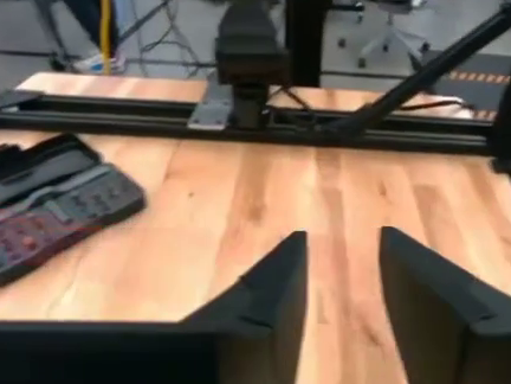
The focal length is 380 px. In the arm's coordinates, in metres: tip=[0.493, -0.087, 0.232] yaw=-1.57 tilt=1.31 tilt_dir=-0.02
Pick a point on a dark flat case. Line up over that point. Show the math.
Dark flat case: at (27, 204)
Spot straight below the gripper: below the image
Gap right in the image ≈ -0.296 m
Gap up in the image ≈ 0.227 m
Image right, in the arm's axes = (cos(yaw), sin(yaw)) = (cos(-1.57), sin(-1.57)) = (0.001, -1.000)
Image up, in the arm's axes = (-sin(yaw), cos(yaw)) = (1.000, 0.001)
Move = gap right · image right + gap up · image up = -0.296 · (0.001, -1.000) + 0.227 · (1.000, 0.001) = (0.227, 0.296) m
Goal = tip + move = (0.493, -0.087) + (0.227, 0.296) = (0.720, 0.209) m
Length of the move = √(0.227² + 0.296²) = 0.373 m
Already lined up (within 0.02 m)? 0.373 ≥ 0.02, so no
